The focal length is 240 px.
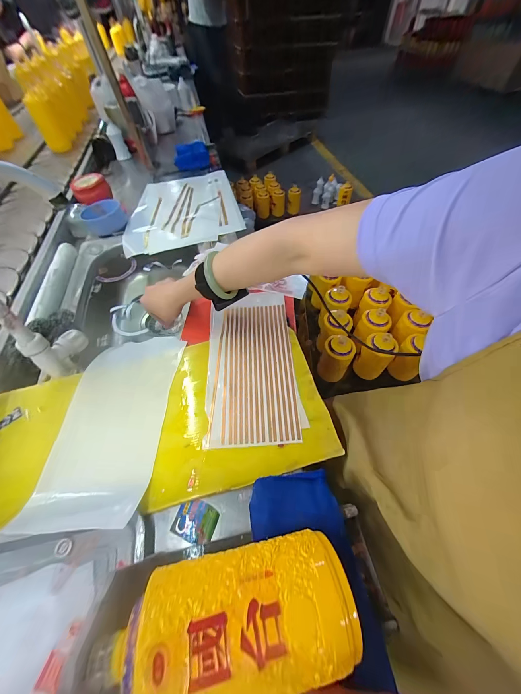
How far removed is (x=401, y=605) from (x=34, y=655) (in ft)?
1.34

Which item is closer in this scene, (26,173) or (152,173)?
(26,173)

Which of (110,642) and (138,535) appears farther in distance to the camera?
(138,535)

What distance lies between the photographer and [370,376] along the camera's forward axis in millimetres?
793

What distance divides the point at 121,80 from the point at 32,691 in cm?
165.8

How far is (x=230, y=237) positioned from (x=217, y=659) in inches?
27.59

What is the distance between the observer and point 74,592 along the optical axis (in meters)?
0.27

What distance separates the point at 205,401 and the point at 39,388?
287 millimetres

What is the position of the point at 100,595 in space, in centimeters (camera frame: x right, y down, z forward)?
(-13.1, 20.4, 20.0)

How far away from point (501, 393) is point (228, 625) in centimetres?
24.4

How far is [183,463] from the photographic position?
34.3 centimetres

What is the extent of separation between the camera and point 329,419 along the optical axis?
359mm

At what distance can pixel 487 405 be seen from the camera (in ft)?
0.58

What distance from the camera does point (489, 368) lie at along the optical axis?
7.09 inches

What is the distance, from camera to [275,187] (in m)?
1.80

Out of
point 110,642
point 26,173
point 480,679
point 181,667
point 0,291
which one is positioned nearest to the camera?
point 181,667

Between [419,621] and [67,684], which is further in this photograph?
[419,621]

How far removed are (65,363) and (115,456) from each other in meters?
0.21

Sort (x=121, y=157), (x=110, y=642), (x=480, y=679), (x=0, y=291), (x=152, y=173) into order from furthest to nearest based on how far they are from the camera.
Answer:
(x=121, y=157)
(x=152, y=173)
(x=0, y=291)
(x=480, y=679)
(x=110, y=642)

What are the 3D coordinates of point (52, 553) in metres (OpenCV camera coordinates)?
(-0.251, 0.249, 0.295)

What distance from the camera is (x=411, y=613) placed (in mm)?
297

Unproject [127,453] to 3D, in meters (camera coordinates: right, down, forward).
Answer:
(-0.191, 0.152, 0.349)

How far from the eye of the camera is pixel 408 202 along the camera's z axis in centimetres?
19.8
